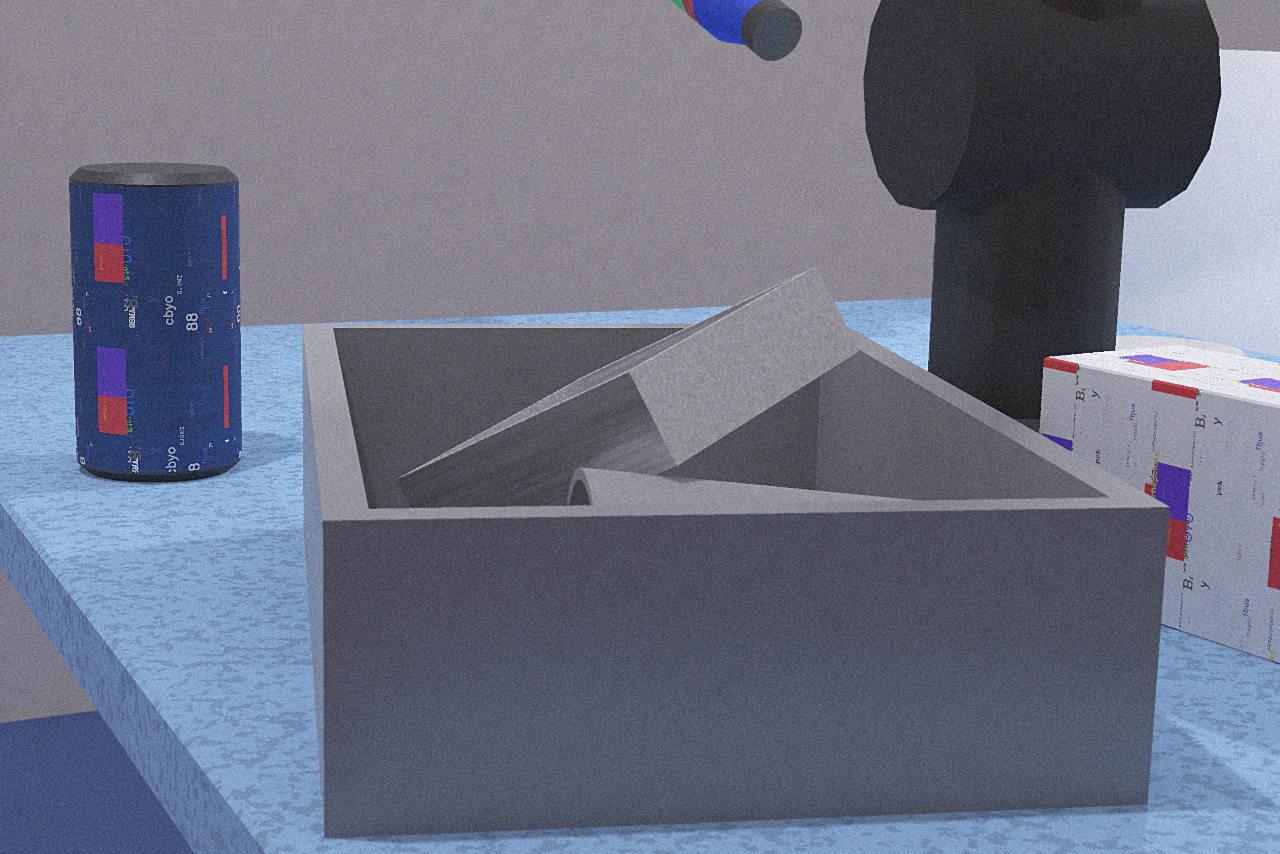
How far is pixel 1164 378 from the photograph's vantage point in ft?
2.21

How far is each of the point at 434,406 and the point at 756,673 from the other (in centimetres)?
29.4

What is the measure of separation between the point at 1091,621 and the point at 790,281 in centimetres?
14.1

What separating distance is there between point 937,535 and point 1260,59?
828mm

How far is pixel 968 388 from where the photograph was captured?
33.14 inches

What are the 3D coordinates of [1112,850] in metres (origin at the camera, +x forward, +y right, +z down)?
(0.493, 0.109, 0.098)

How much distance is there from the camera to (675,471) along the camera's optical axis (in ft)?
2.58

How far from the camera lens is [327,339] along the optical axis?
73.1 centimetres

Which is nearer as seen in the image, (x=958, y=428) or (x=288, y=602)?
(x=958, y=428)

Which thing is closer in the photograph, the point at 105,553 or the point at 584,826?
the point at 584,826

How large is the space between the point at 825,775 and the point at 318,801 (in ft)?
0.40

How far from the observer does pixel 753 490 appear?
553 mm

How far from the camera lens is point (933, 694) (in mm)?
508

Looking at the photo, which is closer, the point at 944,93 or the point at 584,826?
the point at 584,826

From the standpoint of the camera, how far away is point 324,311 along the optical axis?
3255mm

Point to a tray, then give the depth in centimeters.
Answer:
[647,403], 54.7 centimeters

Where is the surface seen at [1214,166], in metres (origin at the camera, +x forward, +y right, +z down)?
(1.279, 0.345, -0.156)

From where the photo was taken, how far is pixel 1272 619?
2.100 ft
